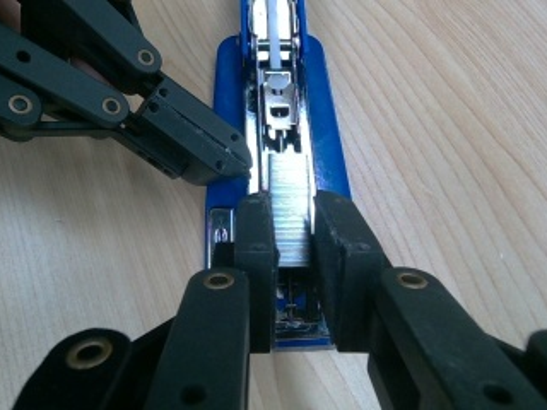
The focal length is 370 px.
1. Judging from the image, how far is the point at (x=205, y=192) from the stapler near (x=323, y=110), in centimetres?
About 6.0 cm.
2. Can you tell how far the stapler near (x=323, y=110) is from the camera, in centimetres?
About 15.6 cm.
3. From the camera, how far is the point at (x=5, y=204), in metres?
About 0.148 m.
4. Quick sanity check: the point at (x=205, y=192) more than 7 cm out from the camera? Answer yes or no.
Yes.
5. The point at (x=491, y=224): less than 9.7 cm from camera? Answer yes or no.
No.
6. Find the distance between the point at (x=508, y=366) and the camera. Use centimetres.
About 5.0 cm.
